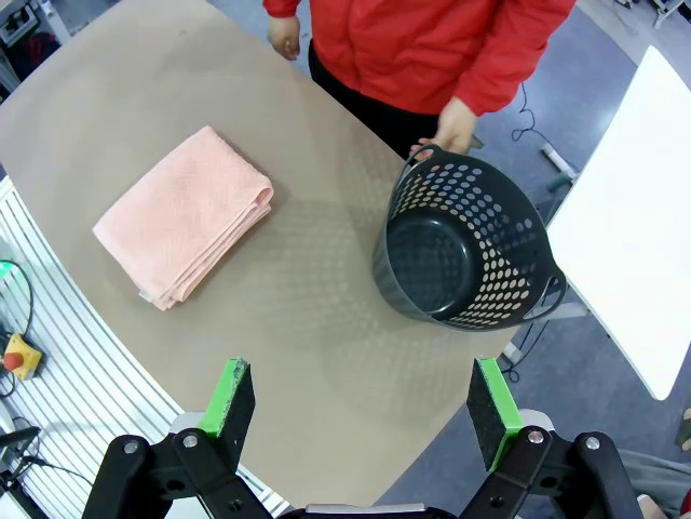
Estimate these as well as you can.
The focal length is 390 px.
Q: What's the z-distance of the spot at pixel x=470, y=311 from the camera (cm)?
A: about 64.9 cm
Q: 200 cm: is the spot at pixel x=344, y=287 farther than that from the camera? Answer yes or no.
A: no
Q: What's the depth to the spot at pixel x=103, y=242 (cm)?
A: about 56.2 cm
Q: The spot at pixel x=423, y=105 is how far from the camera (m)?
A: about 0.731 m
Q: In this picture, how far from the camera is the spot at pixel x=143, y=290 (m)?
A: about 0.572 m
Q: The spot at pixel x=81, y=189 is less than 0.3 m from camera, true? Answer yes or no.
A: no
